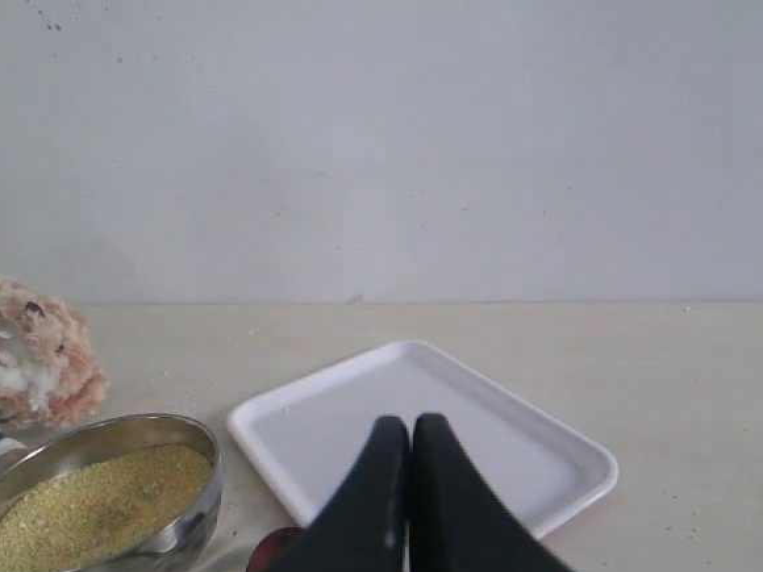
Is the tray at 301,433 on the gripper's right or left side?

Going by the photo, left.

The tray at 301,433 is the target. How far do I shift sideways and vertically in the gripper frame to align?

Move 3.3 in left and 8.4 in down.

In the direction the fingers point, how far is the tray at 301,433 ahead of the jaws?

Something like 13.3 in.

